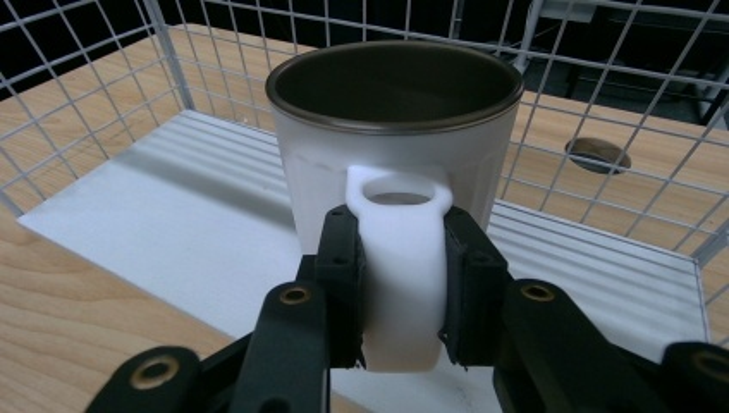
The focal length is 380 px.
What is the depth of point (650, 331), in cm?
18.2
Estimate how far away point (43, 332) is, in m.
0.203
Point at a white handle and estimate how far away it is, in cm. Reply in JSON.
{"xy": [398, 348], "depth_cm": 8.1}
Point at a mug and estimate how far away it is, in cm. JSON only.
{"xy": [406, 133], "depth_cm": 8.5}
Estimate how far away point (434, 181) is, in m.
0.090
